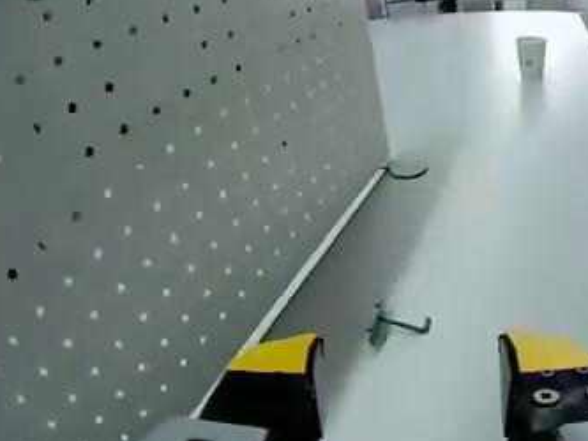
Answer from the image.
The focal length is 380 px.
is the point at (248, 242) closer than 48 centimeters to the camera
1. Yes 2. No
1
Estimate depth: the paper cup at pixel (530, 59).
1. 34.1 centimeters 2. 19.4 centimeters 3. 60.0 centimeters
3
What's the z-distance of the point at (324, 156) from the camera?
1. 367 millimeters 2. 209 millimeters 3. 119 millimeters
1
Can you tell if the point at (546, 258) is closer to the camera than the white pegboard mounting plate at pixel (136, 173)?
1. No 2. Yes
1
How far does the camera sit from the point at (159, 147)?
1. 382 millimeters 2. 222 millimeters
2
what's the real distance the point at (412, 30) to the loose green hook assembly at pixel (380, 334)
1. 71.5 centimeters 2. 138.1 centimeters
2
